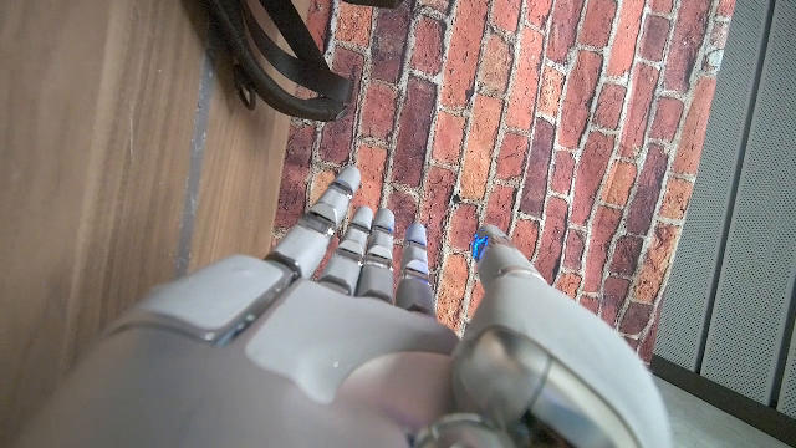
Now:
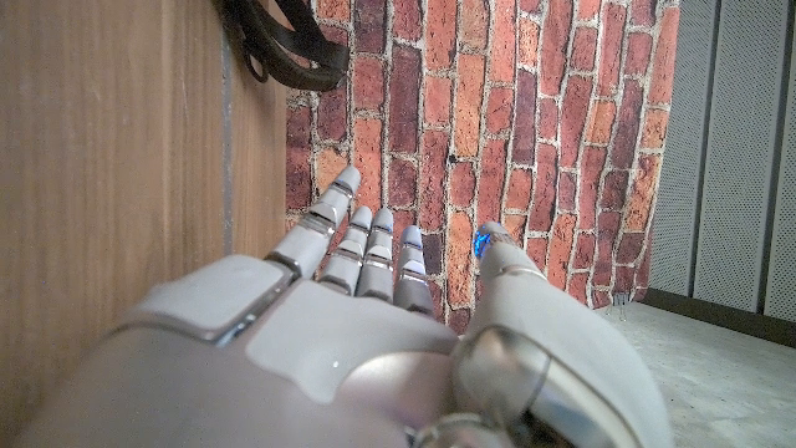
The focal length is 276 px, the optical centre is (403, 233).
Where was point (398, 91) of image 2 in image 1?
[408, 123]
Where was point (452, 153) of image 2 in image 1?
[456, 193]
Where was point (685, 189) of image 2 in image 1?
[703, 265]
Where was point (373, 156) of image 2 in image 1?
[374, 185]
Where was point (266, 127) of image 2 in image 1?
[258, 148]
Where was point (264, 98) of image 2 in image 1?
[258, 119]
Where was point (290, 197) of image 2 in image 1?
[281, 215]
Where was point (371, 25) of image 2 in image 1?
[389, 54]
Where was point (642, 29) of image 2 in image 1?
[673, 94]
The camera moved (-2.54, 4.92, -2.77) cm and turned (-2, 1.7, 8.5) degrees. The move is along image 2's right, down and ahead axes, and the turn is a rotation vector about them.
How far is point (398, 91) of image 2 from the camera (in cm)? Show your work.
In image 1: (408, 123)
Lens distortion: small, but non-square pixels can throw off triangulation
Estimated depth ≈ 54.2 cm
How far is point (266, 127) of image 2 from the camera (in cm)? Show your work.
In image 1: (258, 148)
Lens distortion: small, but non-square pixels can throw off triangulation
Estimated depth ≈ 37.5 cm
